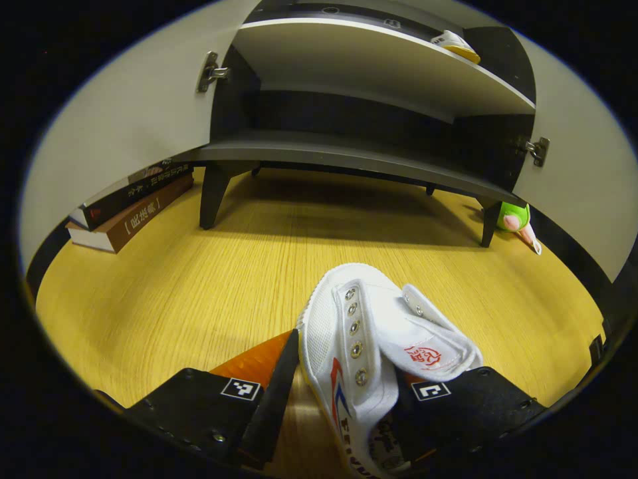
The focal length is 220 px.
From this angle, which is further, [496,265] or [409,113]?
[409,113]

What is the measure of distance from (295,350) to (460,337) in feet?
0.355

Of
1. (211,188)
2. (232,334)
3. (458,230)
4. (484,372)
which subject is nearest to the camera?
(484,372)

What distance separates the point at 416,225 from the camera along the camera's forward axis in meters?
0.395

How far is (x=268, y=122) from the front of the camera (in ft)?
1.459

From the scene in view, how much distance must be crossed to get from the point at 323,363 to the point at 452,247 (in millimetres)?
347

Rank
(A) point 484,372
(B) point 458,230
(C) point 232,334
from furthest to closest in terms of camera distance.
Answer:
(B) point 458,230 → (C) point 232,334 → (A) point 484,372

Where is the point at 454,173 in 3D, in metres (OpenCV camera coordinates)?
(0.220, -0.127, 0.283)

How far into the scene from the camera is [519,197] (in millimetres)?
248

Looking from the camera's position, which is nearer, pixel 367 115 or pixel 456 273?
pixel 456 273

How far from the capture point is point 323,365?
0.370ft

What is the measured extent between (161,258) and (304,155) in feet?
0.836

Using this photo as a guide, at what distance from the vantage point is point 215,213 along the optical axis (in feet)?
0.993

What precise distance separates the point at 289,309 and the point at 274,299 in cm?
2.2

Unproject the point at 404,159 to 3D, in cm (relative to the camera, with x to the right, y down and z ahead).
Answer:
(12.4, -13.5, 27.7)

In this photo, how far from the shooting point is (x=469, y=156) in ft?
1.225

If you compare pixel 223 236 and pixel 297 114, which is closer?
pixel 223 236

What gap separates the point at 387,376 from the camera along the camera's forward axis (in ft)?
0.272

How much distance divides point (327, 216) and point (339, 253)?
0.373 feet

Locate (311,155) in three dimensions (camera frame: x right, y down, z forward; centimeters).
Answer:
(-1.1, -11.5, 23.8)

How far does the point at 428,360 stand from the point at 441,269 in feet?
0.792

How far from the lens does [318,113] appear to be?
43.4cm

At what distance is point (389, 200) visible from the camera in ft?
1.592
